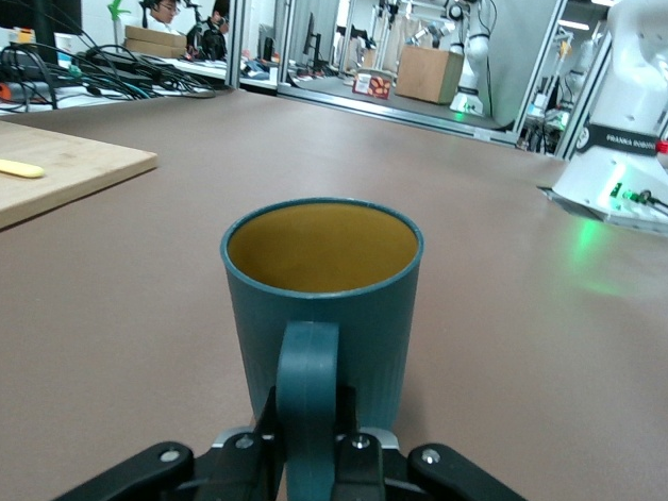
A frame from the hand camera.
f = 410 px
[INFO] farthest of the point at (431, 154) and the cup @ (323, 303): the point at (431, 154)
[INFO] the point at (270, 266) distance to camera: 18.6 centimeters
[INFO] the point at (119, 405) camera range: 20.1 centimeters
[INFO] the point at (33, 422) z-depth: 18.5 centimeters
[INFO] the point at (168, 117) distance from viewpoint: 85.0 centimeters
[INFO] farther object (the point at (53, 178) | the point at (505, 465)): the point at (53, 178)
